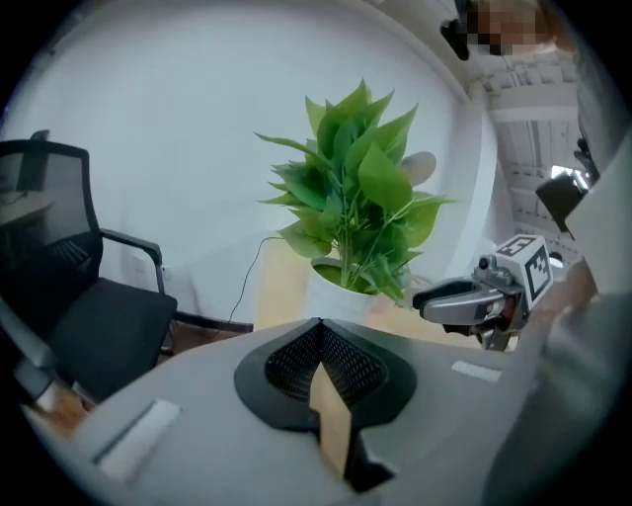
Need to know how much deeper the point at (248, 197) is than the point at (326, 358). [centimetres] Format: JSON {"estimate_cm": 54.5}
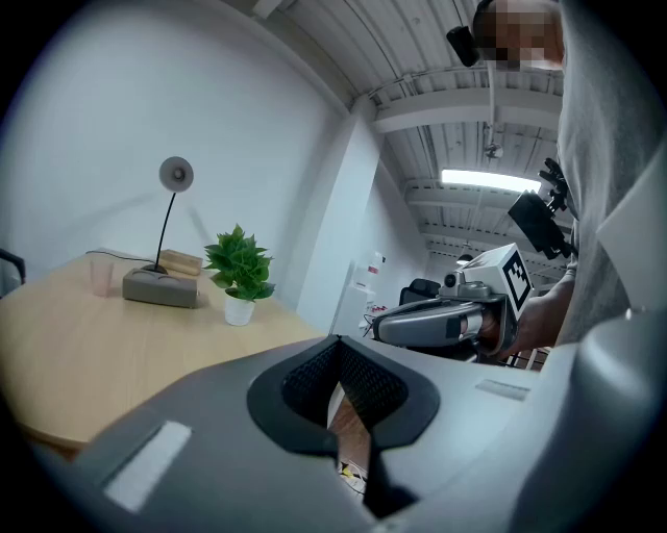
Need to know how much deeper the point at (321, 160) is than the point at (255, 217). [centimetres] Format: JSON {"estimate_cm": 28.2}
